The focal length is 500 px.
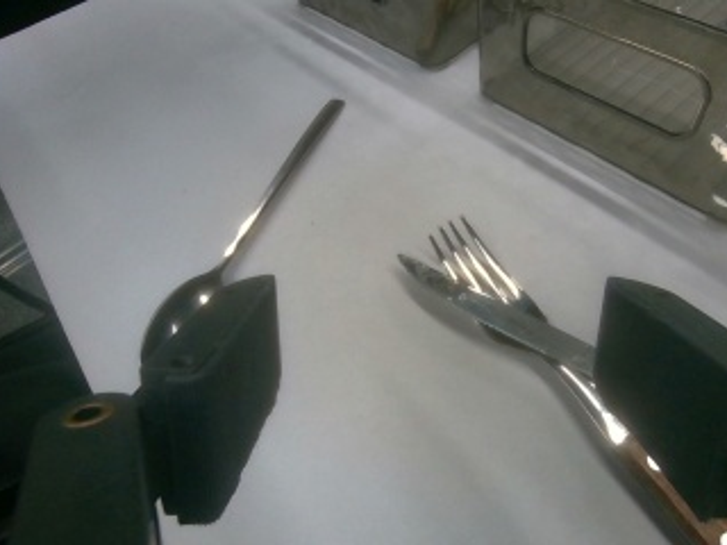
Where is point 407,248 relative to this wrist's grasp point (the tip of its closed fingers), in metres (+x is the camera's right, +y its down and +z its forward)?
(0.005, -0.017, 0.114)

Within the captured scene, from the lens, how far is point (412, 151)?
259mm

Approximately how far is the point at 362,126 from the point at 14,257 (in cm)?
125.2

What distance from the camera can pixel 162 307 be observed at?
226 millimetres

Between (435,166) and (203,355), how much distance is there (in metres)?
0.199

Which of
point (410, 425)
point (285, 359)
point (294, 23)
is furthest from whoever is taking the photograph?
point (294, 23)

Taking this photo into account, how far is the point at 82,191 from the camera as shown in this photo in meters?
0.292

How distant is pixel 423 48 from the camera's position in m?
0.284

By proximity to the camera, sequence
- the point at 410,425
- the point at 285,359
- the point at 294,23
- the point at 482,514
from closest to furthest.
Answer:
the point at 482,514 < the point at 410,425 < the point at 285,359 < the point at 294,23

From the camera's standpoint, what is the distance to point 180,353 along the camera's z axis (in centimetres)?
7.3

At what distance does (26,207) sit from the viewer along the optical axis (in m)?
0.293

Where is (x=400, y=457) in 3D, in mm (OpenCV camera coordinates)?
(14, 66, 176)

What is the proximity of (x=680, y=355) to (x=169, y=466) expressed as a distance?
78 mm

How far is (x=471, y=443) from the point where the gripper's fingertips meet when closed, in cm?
8.5

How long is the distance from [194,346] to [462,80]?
0.255 m

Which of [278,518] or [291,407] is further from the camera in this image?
[291,407]

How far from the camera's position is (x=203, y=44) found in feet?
1.166

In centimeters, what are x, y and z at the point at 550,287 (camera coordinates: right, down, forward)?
(7.8, 0.6, 20.0)

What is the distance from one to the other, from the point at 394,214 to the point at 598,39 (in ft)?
0.369

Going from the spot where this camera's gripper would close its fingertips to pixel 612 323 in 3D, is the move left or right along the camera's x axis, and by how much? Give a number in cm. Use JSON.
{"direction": "right", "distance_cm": 3.3}

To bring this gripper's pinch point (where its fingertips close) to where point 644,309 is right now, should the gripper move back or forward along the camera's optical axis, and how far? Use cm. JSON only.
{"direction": "back", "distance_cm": 2.8}

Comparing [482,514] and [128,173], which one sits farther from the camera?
[128,173]

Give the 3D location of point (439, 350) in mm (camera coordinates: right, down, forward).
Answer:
(30, 31, 195)

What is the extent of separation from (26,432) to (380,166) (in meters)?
0.225

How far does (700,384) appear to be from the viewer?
7.0 centimetres

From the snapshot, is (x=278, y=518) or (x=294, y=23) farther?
(x=294, y=23)

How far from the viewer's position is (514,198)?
0.750 feet
